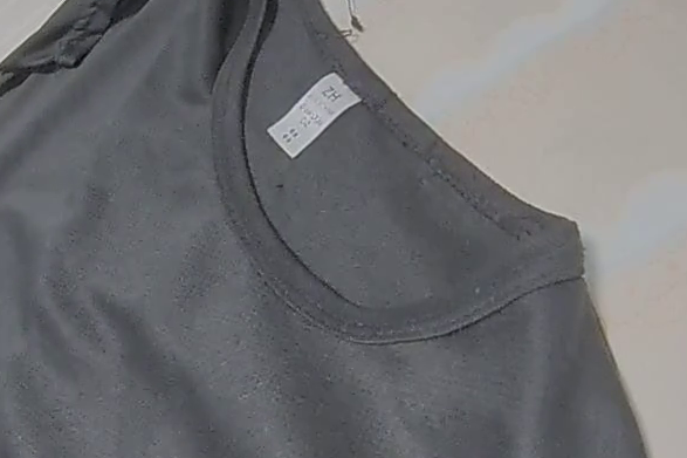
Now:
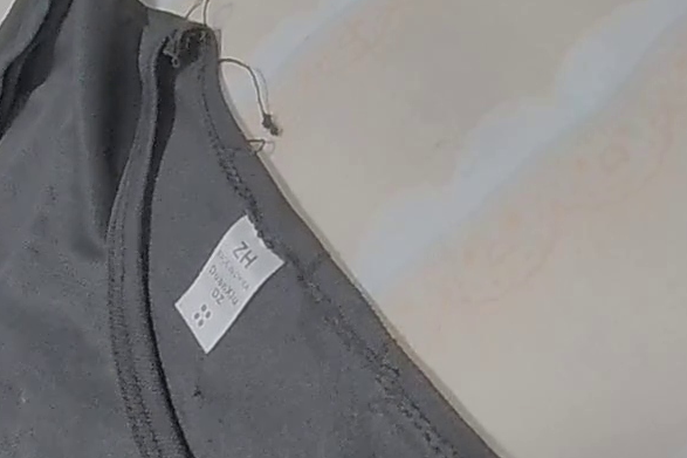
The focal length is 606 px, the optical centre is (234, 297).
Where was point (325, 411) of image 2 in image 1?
[387, 182]
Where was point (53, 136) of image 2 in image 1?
[163, 28]
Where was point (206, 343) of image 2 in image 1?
[291, 152]
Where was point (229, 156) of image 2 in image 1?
[322, 39]
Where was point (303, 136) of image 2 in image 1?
[381, 32]
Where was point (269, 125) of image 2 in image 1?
[356, 25]
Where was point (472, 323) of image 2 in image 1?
[495, 131]
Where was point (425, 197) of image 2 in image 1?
[468, 65]
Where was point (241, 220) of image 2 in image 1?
[329, 75]
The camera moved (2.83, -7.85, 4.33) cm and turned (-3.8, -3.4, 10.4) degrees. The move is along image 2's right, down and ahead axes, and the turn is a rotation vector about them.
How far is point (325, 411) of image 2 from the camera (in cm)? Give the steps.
Match in image 1: (387, 182)
Lens distortion: small
Corrected for the turn = (387, 182) rotated by (3.8, 3.4, -10.4) degrees = (401, 108)
Parallax in y = 108 - 411 = -303 px
Pixels from centre = 108 - 297 = -189 px
Depth = (focal length * move down - pixels from centre * move ahead) / parallax = (606 * (-7.85) - (-189) * 4.33) / (-303) = (-4757.1 - (-818.37)) / (-303) = -3938.73 / (-303) = 13.0 cm
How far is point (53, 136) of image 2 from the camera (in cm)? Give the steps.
Match in image 1: (163, 28)
Lens distortion: too large to triangulate
Depth ≈ 23.4 cm
